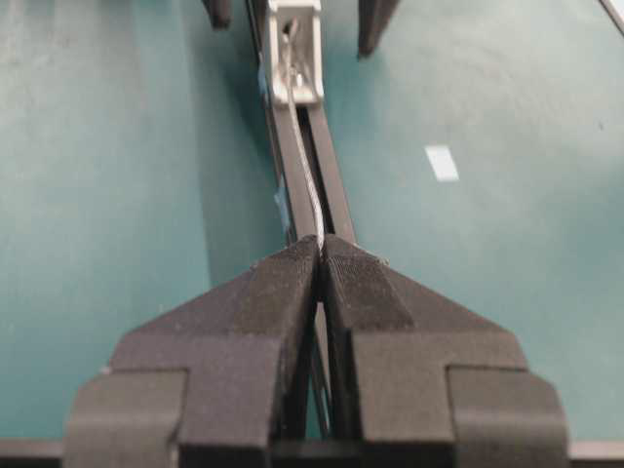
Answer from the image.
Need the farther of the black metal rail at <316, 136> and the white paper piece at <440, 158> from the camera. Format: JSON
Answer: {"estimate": "white paper piece"}
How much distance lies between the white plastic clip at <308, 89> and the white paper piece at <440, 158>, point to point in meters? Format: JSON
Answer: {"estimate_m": 0.075}
